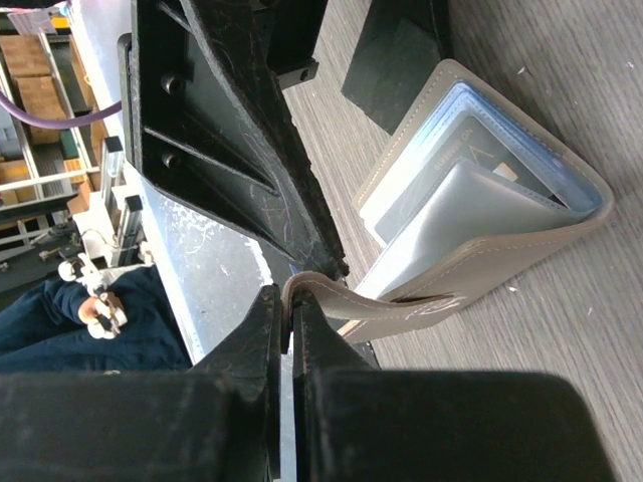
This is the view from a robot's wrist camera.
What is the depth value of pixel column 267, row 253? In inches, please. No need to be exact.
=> It's 16 inches away.
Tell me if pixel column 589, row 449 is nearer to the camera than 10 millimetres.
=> no
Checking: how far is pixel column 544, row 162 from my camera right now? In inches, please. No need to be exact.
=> Depth: 6 inches.
